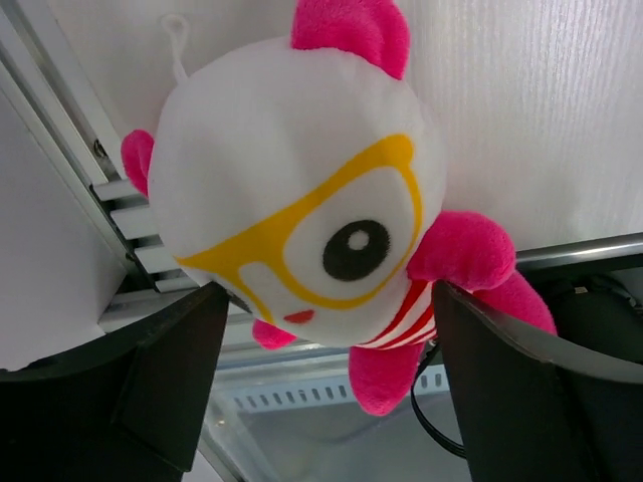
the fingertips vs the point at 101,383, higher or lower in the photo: Higher.
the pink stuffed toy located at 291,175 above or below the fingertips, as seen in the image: Above.
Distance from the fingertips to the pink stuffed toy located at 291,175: 57 mm.
